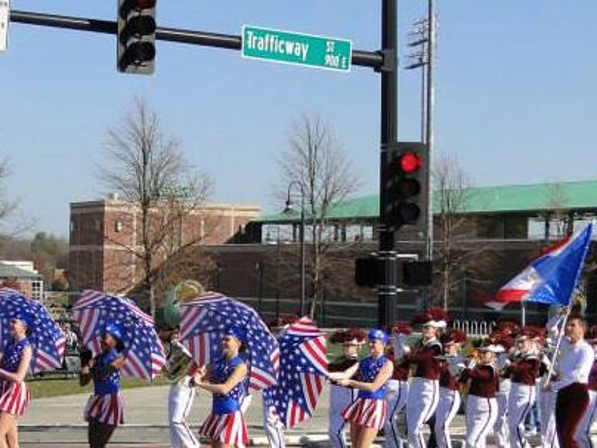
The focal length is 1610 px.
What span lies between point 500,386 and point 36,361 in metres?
6.42

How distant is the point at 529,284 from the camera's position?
19.3 metres

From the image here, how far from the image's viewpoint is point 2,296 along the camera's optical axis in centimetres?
1546

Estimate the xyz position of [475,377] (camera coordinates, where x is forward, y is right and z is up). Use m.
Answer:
(17.18, 1.86, -1.63)

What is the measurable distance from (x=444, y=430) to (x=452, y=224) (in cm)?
6016

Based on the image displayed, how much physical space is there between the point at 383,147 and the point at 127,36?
3.17 metres

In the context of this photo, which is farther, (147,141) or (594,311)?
(594,311)

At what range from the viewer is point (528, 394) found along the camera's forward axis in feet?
59.4

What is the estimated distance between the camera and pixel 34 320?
15229 mm

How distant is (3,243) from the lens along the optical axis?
48.1m

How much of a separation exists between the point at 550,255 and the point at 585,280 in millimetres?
60793

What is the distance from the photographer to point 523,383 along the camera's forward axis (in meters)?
17.9

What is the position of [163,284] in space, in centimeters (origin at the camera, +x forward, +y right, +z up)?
(6215, -523, -235)

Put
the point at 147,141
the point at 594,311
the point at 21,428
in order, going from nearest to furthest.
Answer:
1. the point at 21,428
2. the point at 147,141
3. the point at 594,311

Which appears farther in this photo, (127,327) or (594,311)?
(594,311)

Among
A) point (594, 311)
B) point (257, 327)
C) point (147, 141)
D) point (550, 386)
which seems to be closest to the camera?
point (257, 327)

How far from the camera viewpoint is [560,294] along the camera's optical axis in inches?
729

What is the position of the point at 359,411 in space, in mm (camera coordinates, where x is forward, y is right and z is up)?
(15094, 572, -1756)

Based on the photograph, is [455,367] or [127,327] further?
[455,367]

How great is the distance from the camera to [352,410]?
1517cm

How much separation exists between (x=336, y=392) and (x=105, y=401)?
13.4ft

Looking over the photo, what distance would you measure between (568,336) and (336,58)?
4.41m

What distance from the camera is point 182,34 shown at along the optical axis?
17.6 m
